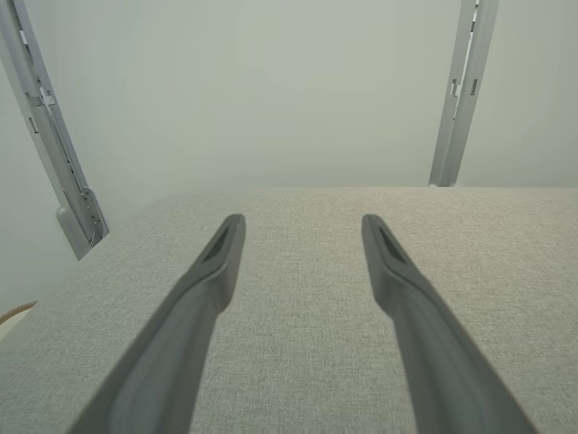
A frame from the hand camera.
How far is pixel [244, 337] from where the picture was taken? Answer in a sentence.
In camera coordinates, pixel [244, 337] has a depth of 9.6 inches.
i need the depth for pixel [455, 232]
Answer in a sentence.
Seen from the camera, pixel [455, 232] lies at a depth of 13.6 inches.
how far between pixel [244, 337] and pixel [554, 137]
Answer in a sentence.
The vector from pixel [244, 337] to pixel [554, 137] has a length of 34.0 inches.
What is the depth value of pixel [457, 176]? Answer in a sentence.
The camera is separated from pixel [457, 176] by 29.9 inches.
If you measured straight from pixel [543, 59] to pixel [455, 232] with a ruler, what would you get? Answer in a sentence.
Between pixel [543, 59] and pixel [455, 232], the distance is 22.4 inches.
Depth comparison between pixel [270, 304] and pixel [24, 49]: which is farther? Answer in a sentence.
Of pixel [270, 304] and pixel [24, 49], the camera is farther from pixel [24, 49].
